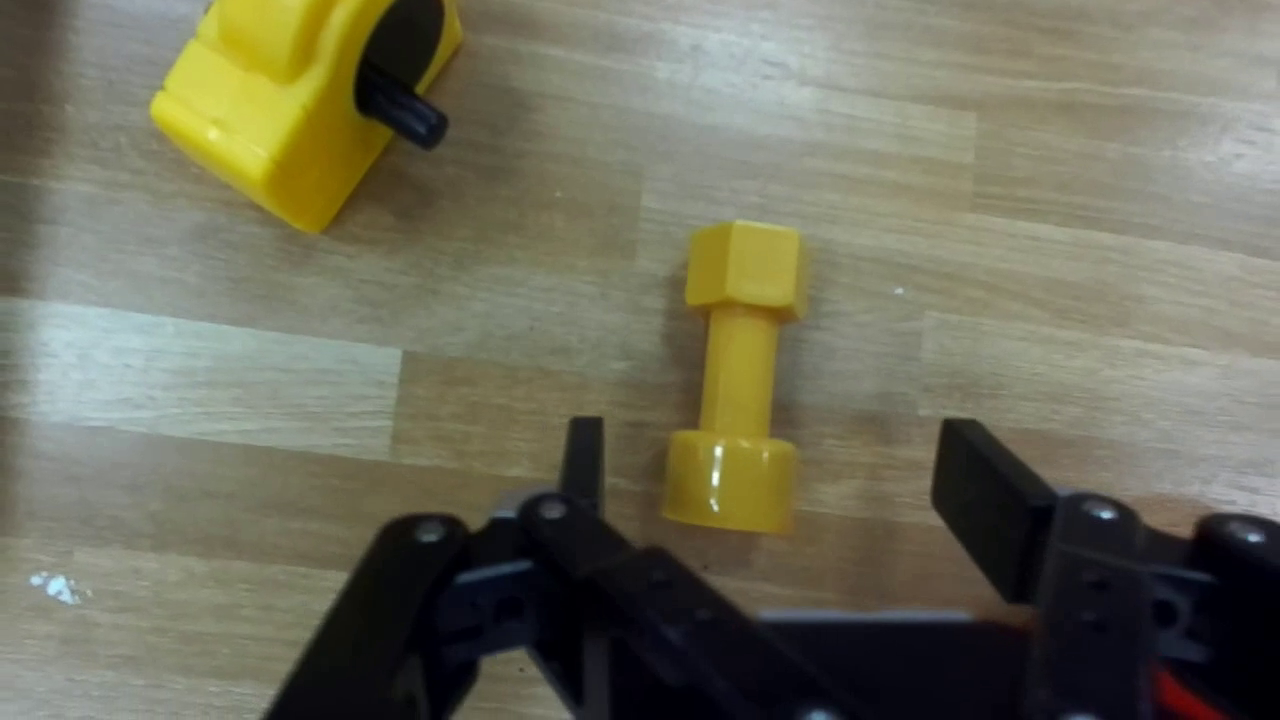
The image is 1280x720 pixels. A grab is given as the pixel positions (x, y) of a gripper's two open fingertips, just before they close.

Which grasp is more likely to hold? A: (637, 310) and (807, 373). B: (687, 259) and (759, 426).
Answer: A

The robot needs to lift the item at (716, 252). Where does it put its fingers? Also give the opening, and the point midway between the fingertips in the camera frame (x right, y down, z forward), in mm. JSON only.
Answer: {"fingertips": [[650, 370], [807, 389]], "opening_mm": 38, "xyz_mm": [22, 4, 177]}

